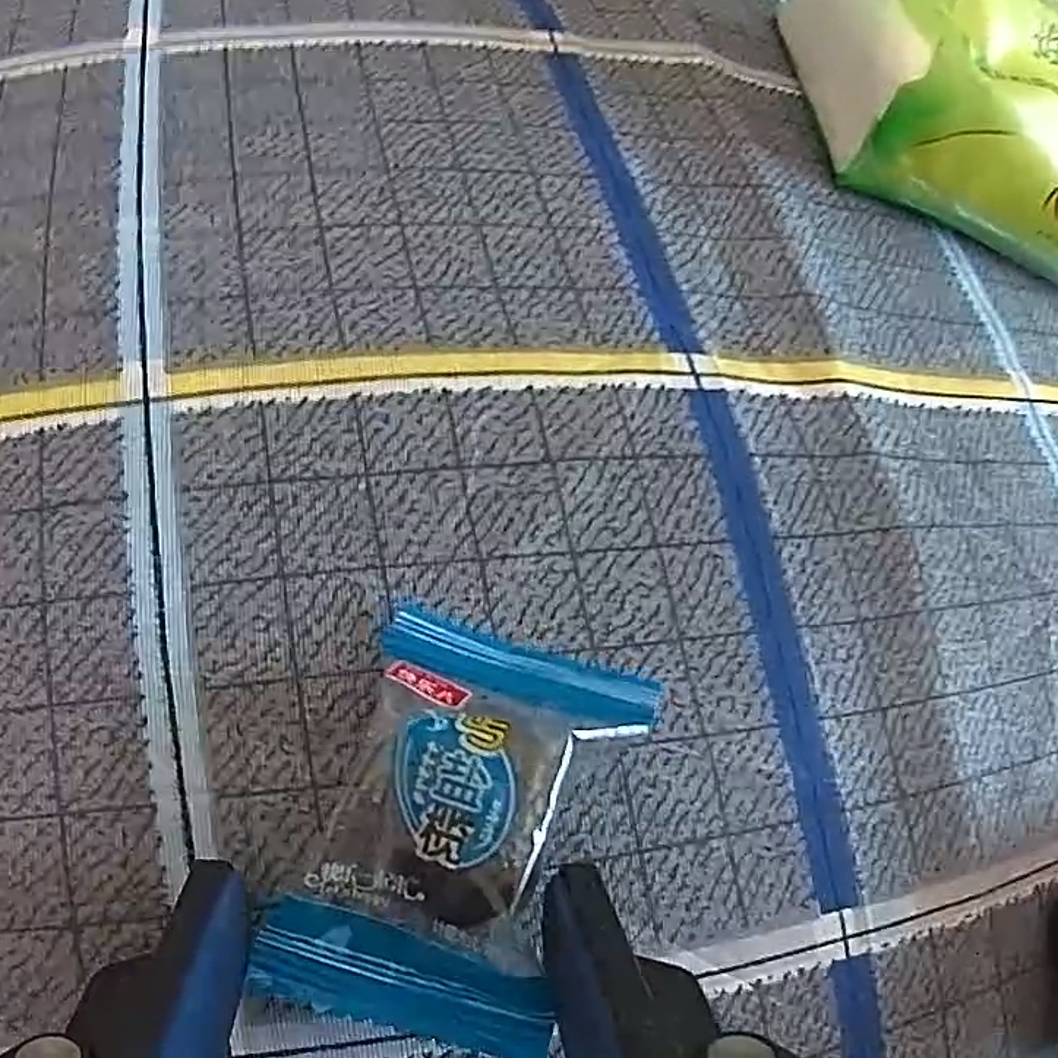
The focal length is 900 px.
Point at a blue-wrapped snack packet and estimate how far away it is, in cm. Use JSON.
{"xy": [394, 929], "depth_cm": 11.2}
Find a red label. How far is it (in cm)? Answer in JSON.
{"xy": [426, 685], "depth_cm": 12.1}
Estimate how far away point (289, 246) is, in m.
0.163
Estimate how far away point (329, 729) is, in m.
0.138
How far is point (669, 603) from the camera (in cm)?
15.1
